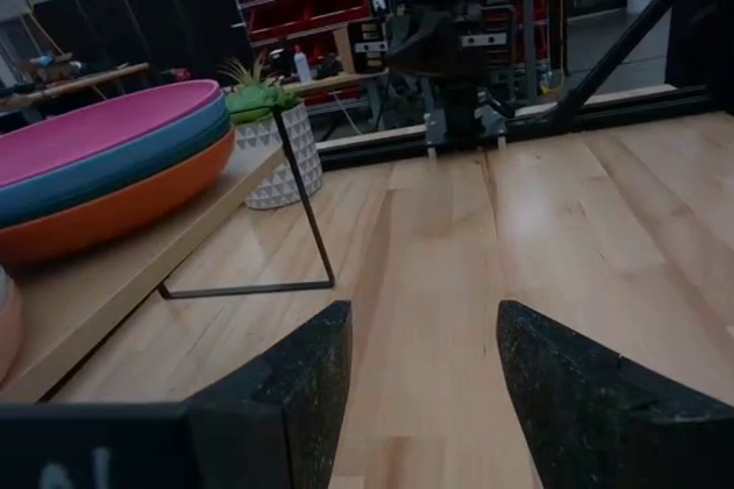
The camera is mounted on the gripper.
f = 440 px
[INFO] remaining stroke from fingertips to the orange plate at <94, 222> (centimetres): 10.4
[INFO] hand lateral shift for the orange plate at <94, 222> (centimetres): left: 15.4
